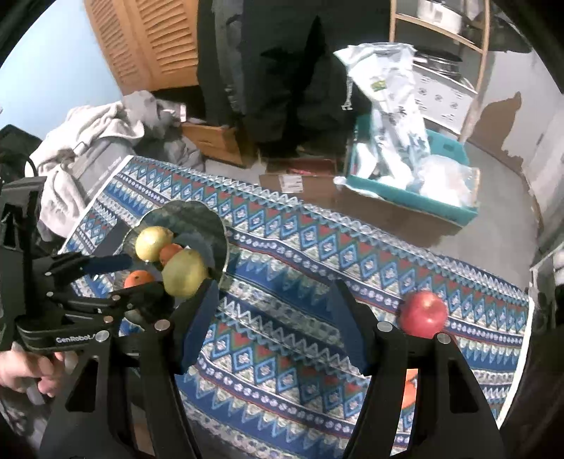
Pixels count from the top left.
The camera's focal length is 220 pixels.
**how far away is the point at (290, 208) from the camera in this shot
Use cm. Roughly is fine.**
38 centimetres.

**Depth estimate for the point at (238, 206), please. Use cm. Roughly is fine.**
40 centimetres.

**Please report the distance between the lens and the point at (437, 256). Use cm. Roughly is fine.**
28 centimetres.

